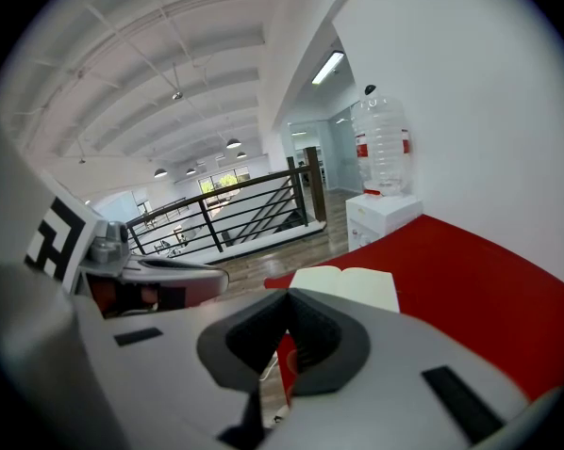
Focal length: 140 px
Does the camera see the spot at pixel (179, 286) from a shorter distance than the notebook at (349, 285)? yes
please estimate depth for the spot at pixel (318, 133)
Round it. Depth: 412 centimeters.
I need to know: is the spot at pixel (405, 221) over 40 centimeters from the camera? yes
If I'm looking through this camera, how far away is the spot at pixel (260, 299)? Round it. Approximately 9 centimeters.
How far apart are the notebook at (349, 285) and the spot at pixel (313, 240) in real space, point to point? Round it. Looks like 175 centimeters.
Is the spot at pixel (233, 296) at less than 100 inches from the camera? yes
